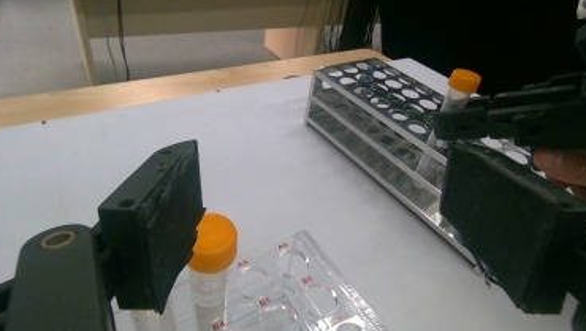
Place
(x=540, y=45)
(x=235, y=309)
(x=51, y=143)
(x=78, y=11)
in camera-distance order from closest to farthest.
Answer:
(x=235, y=309) → (x=51, y=143) → (x=540, y=45) → (x=78, y=11)

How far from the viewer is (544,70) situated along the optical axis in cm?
99.6

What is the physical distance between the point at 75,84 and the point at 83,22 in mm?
549

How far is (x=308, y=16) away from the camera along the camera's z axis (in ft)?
5.80

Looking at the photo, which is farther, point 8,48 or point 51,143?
point 8,48

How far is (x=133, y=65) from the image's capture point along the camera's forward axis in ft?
6.34

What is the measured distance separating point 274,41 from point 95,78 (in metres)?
1.15

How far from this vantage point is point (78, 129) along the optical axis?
1.162ft

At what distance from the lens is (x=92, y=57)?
1466 mm

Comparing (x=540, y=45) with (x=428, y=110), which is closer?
(x=428, y=110)

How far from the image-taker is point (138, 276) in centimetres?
6.8

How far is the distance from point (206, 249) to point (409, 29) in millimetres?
1496

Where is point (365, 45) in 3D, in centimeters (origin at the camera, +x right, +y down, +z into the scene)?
(33.5, -56.1, 159.3)

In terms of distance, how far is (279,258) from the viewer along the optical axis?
18.6 cm

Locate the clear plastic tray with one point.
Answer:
(300, 300)

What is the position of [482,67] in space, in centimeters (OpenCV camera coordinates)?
(64.2, -33.4, 116.3)

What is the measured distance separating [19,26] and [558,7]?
9.562ft

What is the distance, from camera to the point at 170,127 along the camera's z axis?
38.0 centimetres
